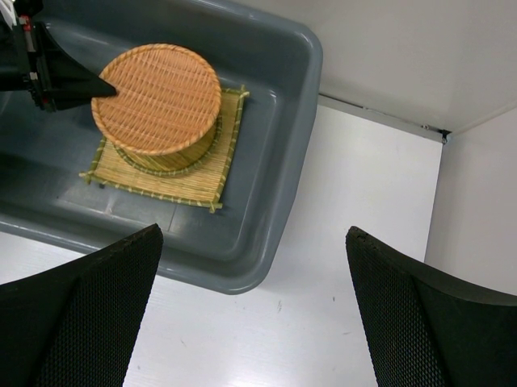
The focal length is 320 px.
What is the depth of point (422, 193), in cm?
57.9
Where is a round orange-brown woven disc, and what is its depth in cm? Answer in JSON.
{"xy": [166, 105], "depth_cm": 45.8}
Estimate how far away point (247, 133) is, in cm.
55.0
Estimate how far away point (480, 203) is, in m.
0.498
